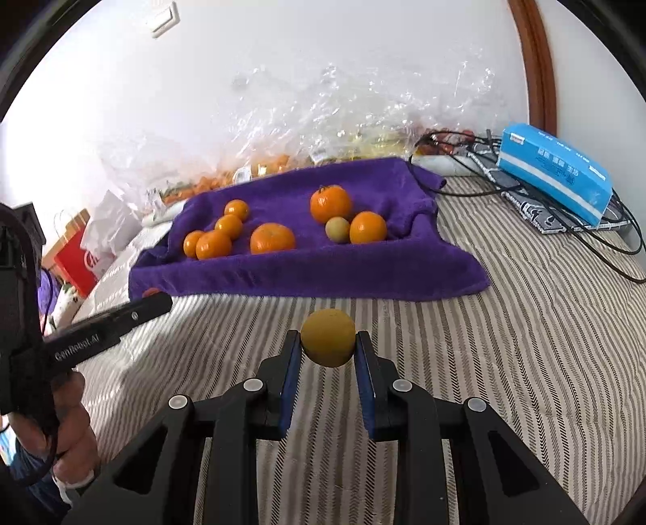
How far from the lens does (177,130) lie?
1.490 ft

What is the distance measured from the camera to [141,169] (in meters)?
0.361

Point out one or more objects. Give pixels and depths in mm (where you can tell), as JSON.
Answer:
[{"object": "blue tissue pack", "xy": [555, 172]}, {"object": "round yellow fruit", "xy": [328, 337], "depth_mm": 107}]

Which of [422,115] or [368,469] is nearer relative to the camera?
[368,469]

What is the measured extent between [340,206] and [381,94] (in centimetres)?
26.4

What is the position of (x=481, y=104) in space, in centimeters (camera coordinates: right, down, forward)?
(28.6, -31.7, 31.4)

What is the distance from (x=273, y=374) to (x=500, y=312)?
15.3 centimetres

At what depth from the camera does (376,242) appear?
165mm

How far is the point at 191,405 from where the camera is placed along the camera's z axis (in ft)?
0.206

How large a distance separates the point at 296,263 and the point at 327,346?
0.089 meters

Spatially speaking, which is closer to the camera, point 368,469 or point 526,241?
point 368,469

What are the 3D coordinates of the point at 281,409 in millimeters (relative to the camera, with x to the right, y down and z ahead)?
(-14, 42, 68)

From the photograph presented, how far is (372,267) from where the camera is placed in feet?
0.558

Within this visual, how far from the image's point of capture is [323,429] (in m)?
0.117

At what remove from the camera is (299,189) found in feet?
1.136

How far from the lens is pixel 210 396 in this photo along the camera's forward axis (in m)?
0.145

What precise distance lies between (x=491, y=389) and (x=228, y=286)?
21.8 centimetres

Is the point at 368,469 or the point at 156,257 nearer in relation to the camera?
the point at 368,469
